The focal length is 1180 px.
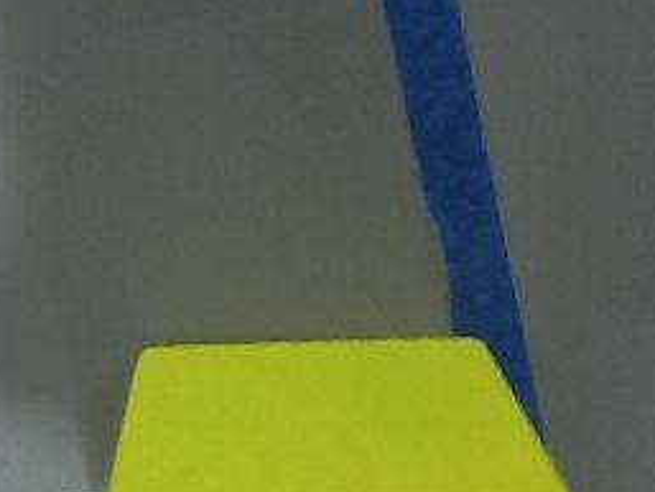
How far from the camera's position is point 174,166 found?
166mm

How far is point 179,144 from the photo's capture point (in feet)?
0.543

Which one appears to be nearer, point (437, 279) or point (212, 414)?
point (212, 414)

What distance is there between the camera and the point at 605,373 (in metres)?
0.178

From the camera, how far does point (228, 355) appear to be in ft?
0.555

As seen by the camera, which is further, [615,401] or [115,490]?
[615,401]

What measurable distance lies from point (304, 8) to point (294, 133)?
0.018 metres

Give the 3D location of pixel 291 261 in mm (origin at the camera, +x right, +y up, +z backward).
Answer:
(-5, -2, -171)

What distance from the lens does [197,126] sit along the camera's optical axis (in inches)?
6.49

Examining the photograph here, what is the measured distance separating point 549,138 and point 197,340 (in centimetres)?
5.8

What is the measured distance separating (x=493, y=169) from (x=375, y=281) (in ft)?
0.076

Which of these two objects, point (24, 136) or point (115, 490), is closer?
point (115, 490)

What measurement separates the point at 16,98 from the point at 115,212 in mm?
22

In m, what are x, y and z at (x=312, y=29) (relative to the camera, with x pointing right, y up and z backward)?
(-0.002, 0.030, -0.162)

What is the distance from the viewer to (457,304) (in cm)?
17.4

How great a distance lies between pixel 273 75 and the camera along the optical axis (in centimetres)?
16.4

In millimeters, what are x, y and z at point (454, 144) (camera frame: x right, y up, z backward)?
(18, 14, -168)

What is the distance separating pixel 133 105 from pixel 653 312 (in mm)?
80

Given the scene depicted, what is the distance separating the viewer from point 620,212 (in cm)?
17.2

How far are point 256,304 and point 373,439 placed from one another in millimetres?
37

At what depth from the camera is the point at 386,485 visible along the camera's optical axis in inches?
5.16
